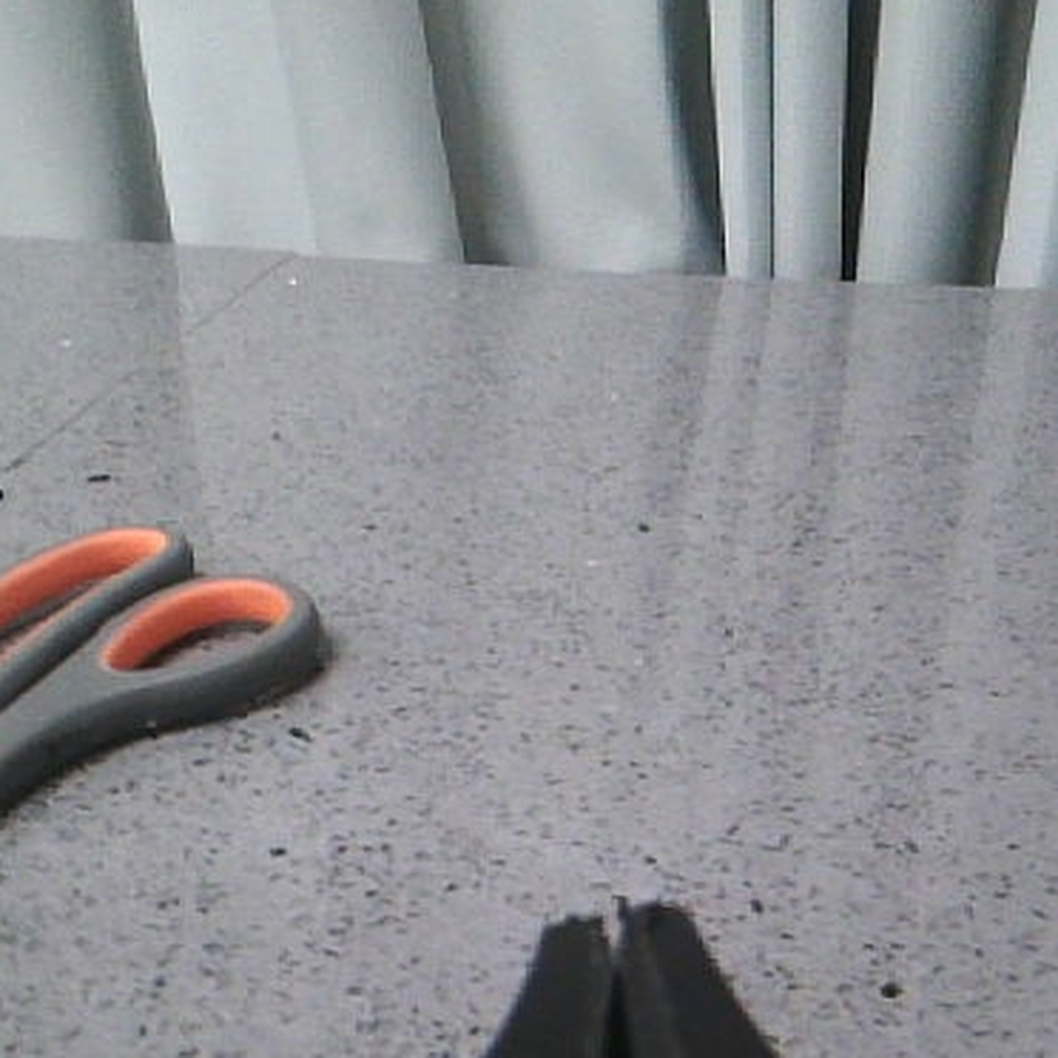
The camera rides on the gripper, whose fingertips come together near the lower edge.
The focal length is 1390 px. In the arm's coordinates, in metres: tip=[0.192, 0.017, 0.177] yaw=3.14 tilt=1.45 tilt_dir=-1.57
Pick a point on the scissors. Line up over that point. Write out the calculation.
Scissors: at (83, 649)
Spot straight below the gripper: below the image
Offset right in the image ≈ -0.109 m
Offset up in the image ≈ 0.167 m
Image right, in the arm's axes = (cos(yaw), sin(yaw)) = (cos(3.14), sin(3.14)) = (-1.000, 0.002)
Image up, in the arm's axes = (-sin(yaw), cos(yaw)) = (-0.002, -1.000)
Move = offset right × image right + offset up × image up = -0.109 × (-1.000, 0.002) + 0.167 × (-0.002, -1.000) = (0.109, -0.167) m
New position = tip + move = (0.192, 0.017) + (0.109, -0.167) = (0.301, -0.150) m
Length of the move = √(0.109² + (-0.167)²) = 0.199 m
Lined up before moving (within 0.02 m)? 0.199 ≥ 0.02, so no
